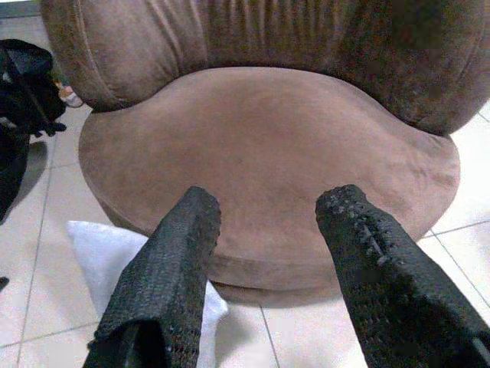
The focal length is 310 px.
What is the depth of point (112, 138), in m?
0.615
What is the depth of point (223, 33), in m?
0.751
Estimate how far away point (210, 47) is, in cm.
77.3
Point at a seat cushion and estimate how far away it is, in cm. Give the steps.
Position in the image: (268, 138)
Endpoints: (86, 179), (458, 179)
Size in the image = 458 - 86 = 372 px
Actual size: about 72.5 cm
Distance from the camera = focal length * actual size / size in the image = 310 * 72.5 / 372 = 60.4 cm
